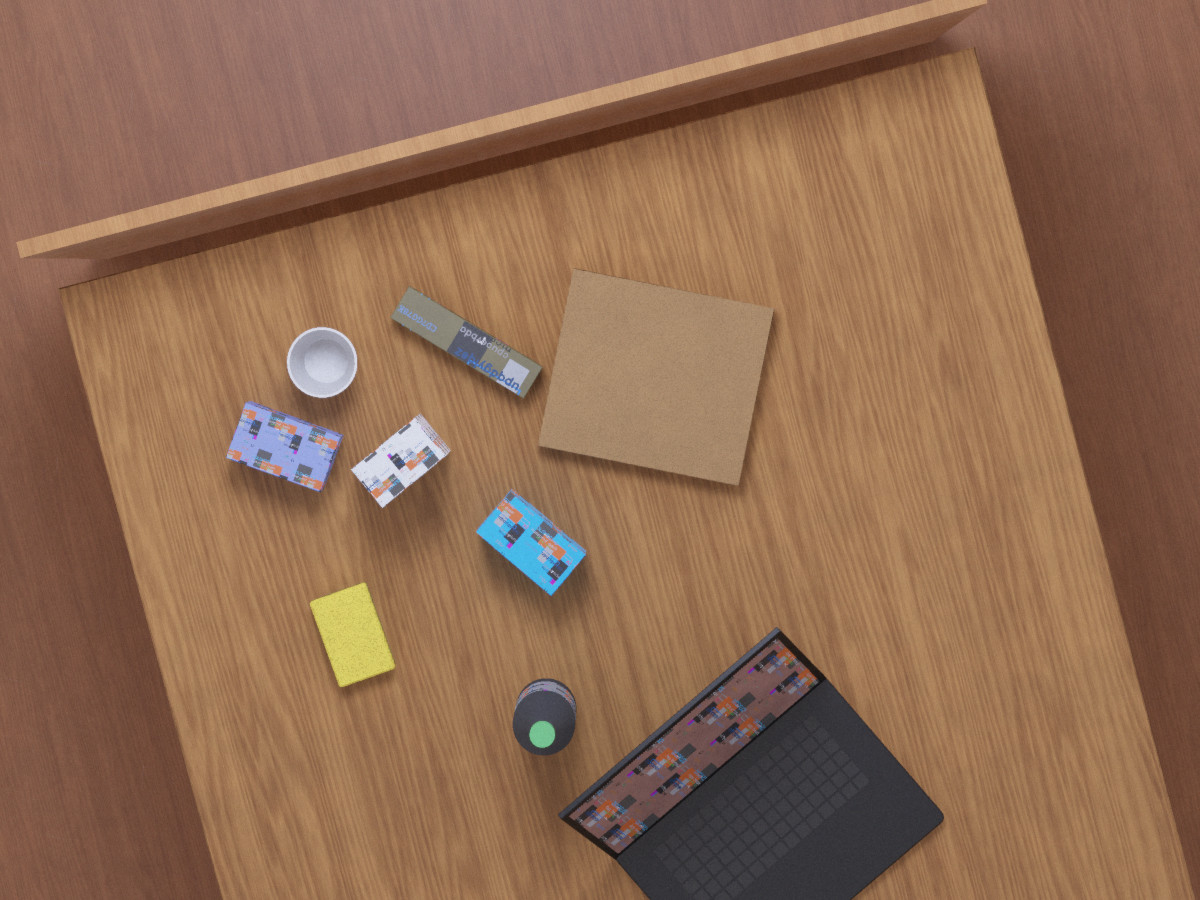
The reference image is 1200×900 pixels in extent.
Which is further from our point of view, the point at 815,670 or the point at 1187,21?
the point at 1187,21

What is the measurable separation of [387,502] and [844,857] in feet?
2.422

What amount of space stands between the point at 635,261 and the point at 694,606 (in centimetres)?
43.8

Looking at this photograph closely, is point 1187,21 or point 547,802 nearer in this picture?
point 547,802

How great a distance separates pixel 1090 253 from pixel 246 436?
54.40 inches

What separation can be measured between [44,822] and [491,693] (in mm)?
989

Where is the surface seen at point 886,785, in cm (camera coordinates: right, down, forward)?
(35.9, 42.0, 531.2)

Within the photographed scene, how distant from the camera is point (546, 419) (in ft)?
17.301

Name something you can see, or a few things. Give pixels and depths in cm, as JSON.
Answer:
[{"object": "box", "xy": [656, 377], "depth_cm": 527.1}]

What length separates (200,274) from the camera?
17.383 ft

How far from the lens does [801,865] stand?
5.316 metres

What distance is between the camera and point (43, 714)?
602.1 cm

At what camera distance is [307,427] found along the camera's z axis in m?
5.234

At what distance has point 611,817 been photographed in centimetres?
521.2

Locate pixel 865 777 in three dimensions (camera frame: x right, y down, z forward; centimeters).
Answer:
(33.3, 41.0, 531.0)

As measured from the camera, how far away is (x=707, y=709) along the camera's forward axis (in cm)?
515.0

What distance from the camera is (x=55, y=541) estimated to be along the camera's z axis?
601.0 centimetres
